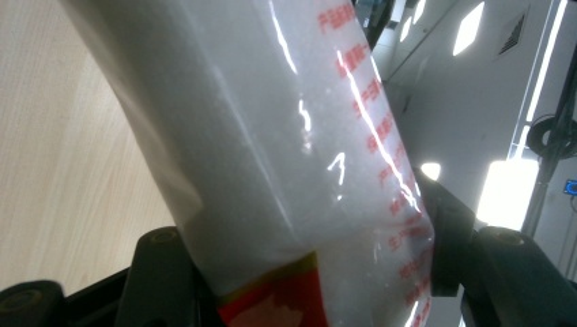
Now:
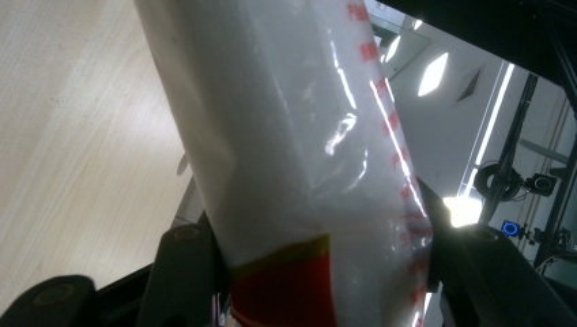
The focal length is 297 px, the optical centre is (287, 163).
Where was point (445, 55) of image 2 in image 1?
[481, 4]
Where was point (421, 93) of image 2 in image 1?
[456, 51]
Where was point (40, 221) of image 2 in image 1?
[74, 237]
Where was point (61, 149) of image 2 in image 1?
[82, 165]
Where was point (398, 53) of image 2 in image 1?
[426, 12]
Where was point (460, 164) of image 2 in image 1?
[507, 124]
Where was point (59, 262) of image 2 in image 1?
[101, 273]
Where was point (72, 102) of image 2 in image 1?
[84, 117]
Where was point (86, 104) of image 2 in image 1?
[98, 116]
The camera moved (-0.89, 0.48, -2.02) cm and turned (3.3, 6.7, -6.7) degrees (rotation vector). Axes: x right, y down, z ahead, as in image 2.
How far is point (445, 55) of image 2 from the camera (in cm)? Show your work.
Match in image 1: (481, 4)
Lens distortion: small
Corrected for the turn = (481, 4) rotated by (-3.3, -6.7, 6.7) degrees = (445, 54)
Disparity in y = 54 - 55 = -1 px, too small to triangulate
Estimated depth ≈ 321.2 cm
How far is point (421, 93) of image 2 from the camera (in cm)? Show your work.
Match in image 1: (456, 51)
Lens distortion: small
Corrected for the turn = (456, 51) rotated by (-3.3, -6.7, 6.7) degrees = (420, 93)
Disparity in x = 420 - 421 = -1 px, too small to triangulate
Estimated depth ≈ 329.0 cm
